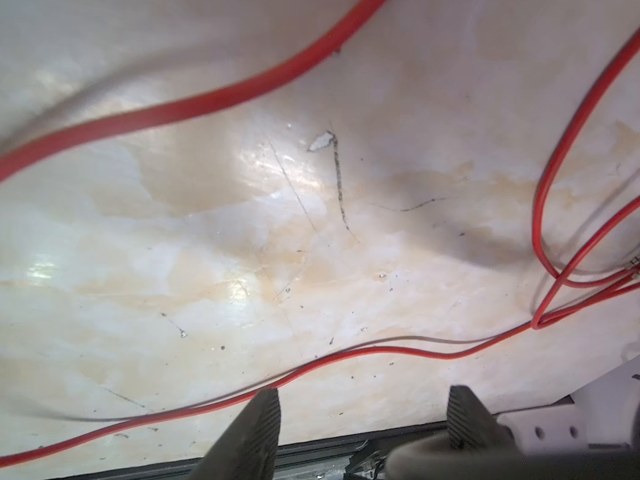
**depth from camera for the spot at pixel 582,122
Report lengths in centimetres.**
around 8.8 centimetres

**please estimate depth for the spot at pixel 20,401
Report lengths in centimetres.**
around 13.8 centimetres

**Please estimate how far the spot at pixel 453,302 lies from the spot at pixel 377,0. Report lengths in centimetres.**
around 13.6 centimetres

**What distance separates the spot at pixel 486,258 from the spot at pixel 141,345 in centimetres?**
around 14.8 centimetres

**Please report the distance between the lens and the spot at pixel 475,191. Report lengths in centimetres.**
around 10.3 centimetres

